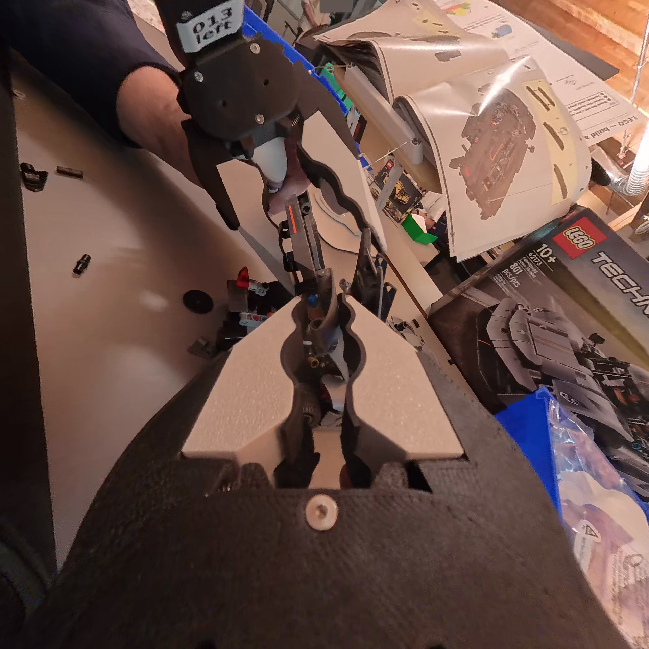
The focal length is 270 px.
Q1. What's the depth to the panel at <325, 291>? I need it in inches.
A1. Approx. 5.2 inches.

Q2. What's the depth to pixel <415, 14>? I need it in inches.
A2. Approx. 18.1 inches.

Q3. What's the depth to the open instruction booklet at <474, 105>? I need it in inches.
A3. Approx. 13.4 inches.

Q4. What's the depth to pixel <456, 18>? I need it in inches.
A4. Approx. 18.3 inches.

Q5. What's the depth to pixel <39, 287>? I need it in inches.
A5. Approx. 6.7 inches.

